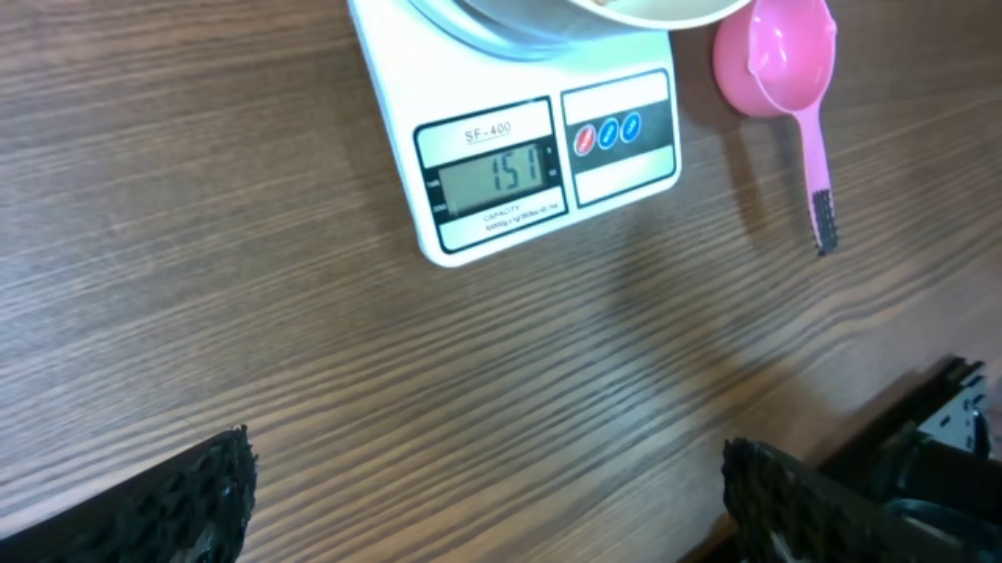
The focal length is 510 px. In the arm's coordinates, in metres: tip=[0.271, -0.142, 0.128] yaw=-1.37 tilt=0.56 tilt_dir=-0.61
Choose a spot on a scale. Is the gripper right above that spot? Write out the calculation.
Scale: pixel (529, 119)
Where the gripper would land: (368, 336)
Error right in the picture: about 0.066 m
Error up in the picture: about 0.096 m
Picture right, in the arm's axes = (cos(yaw), sin(yaw)) = (cos(-1.37), sin(-1.37)) = (0.199, -0.980)
Picture up, in the arm's axes = (-sin(yaw), cos(yaw)) = (0.980, 0.199)
Move = error right * picture right + error up * picture up = 0.066 * (0.199, -0.980) + 0.096 * (0.980, 0.199) = (0.107, -0.046) m
Goal = tip + move = (0.271, -0.142) + (0.107, -0.046) = (0.378, -0.188) m
Distance to move = sqrt(0.107^2 + (-0.046)^2) = 0.116 m
Lined up (within 0.02 m)? 0.116 >= 0.02, so no
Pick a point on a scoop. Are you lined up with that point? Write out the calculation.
Scoop: pixel (774, 49)
Where the gripper would land: (368, 336)
Error right in the picture: about 0.237 m
Error up in the picture: about 0.159 m
Picture right, in the arm's axes = (cos(yaw), sin(yaw)) = (cos(-1.37), sin(-1.37)) = (0.199, -0.980)
Picture up, in the arm's axes = (-sin(yaw), cos(yaw)) = (0.980, 0.199)
Move = error right * picture right + error up * picture up = 0.237 * (0.199, -0.980) + 0.159 * (0.980, 0.199) = (0.203, -0.201) m
Goal = tip + move = (0.271, -0.142) + (0.203, -0.201) = (0.474, -0.343) m
Distance to move = sqrt(0.203^2 + (-0.201)^2) = 0.286 m
Lined up (within 0.02 m)? 0.286 >= 0.02, so no
